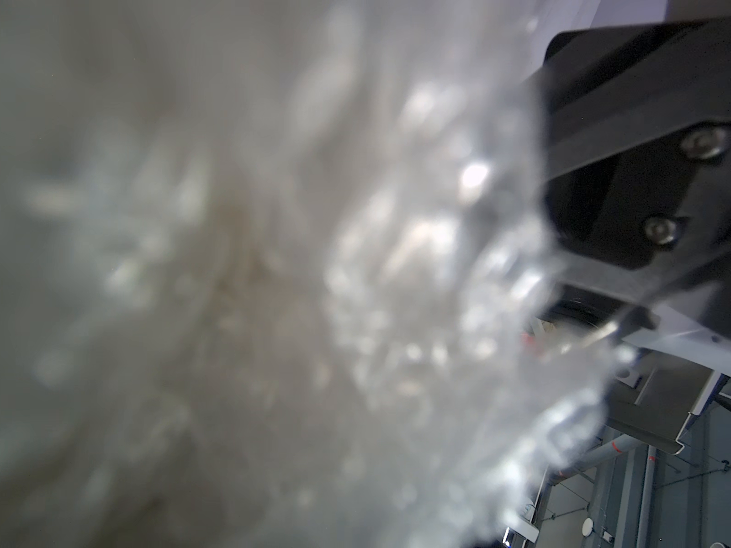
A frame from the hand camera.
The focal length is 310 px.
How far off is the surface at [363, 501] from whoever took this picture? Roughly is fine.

Approx. 7 cm.

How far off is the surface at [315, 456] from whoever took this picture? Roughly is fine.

Approx. 9 cm.

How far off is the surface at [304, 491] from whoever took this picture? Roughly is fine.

Approx. 7 cm.

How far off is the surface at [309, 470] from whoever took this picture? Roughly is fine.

Approx. 8 cm.

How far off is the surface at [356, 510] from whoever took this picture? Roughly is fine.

Approx. 6 cm.

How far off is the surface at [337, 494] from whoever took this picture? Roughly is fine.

Approx. 7 cm.

